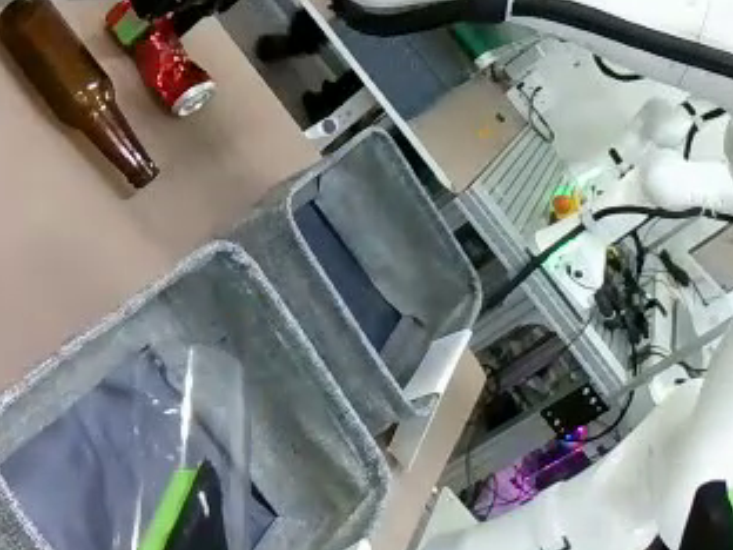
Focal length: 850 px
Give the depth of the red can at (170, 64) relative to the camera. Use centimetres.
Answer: 81.2 centimetres.
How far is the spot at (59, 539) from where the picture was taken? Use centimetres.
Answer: 46.8 centimetres.
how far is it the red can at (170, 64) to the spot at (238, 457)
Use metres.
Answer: 0.413 metres.
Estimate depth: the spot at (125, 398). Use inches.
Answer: 22.0 inches.
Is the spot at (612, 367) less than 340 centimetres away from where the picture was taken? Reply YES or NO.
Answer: YES.
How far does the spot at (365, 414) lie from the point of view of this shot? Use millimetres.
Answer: 642 millimetres.
